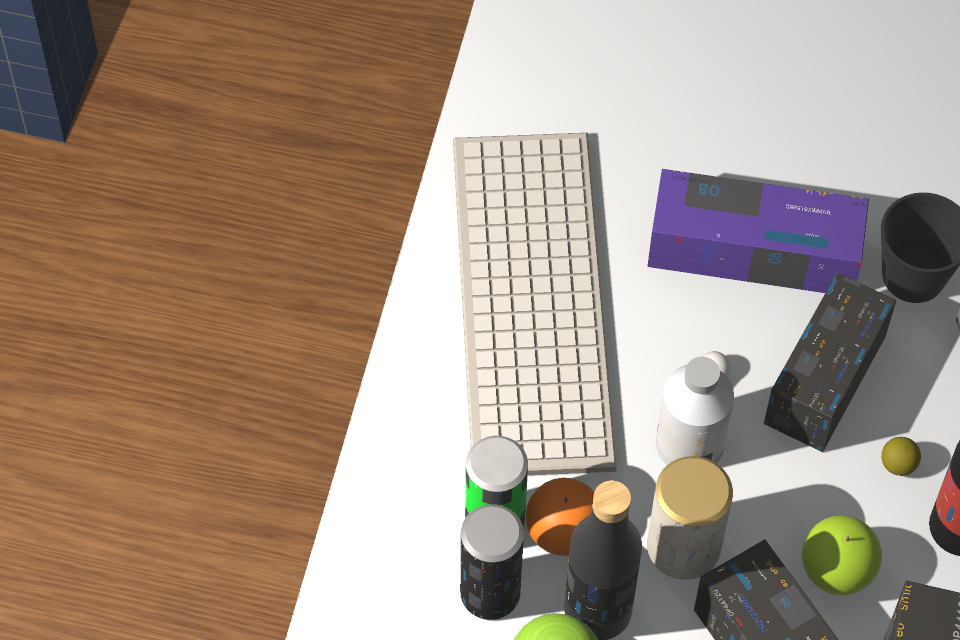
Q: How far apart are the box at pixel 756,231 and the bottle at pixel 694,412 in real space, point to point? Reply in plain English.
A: distance from the box at pixel 756,231 to the bottle at pixel 694,412 is roughly 0.22 m
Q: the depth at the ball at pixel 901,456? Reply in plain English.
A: In this image, the depth of the ball at pixel 901,456 is roughly 2.38 m.
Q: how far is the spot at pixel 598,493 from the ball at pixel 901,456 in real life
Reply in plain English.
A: Between the ball at pixel 901,456 and the spot at pixel 598,493, the distance is 0.37 m.
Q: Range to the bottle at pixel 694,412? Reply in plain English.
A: Measured from the camera, the bottle at pixel 694,412 is 2.32 m away.
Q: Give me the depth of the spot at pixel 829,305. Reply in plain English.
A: The camera sees the spot at pixel 829,305 at a depth of 2.41 m.
